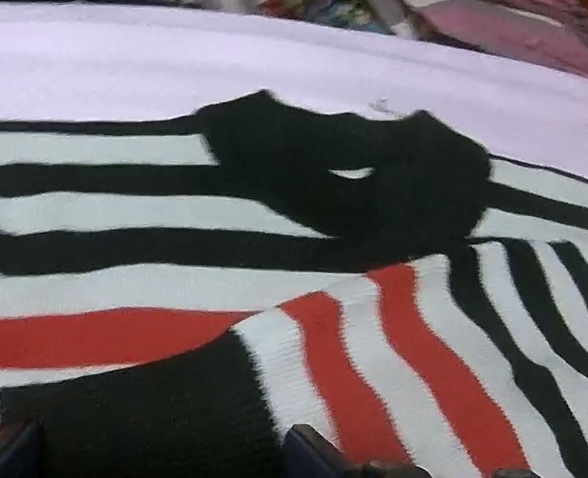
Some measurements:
What depth does the camera see the striped sweater at (84, 252) at? Measure in millimeters. No need to be exact.
=> 192 mm.
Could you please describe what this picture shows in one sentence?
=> A knit sweater with black, white and red stripes and a black collar lies on a pale surface, with one sleeve folded across its front and dark gripper tips at the bottom edge.
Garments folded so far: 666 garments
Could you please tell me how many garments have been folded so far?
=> 666 garments
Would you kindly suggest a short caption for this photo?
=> Striped knit sweater laid flat
Distance of the point at (107, 194) from the lens? Measure in millimeters. No need to be exact.
=> 221 mm.
Please give distance of the point at (277, 370) from the point at (58, 183). Measure in millimeters. No need to be exact.
=> 117 mm.
How far is the point at (454, 138) from where the picture was taken? Measure in millimeters. No need to be exact.
=> 327 mm.
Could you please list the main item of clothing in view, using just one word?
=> Sweater
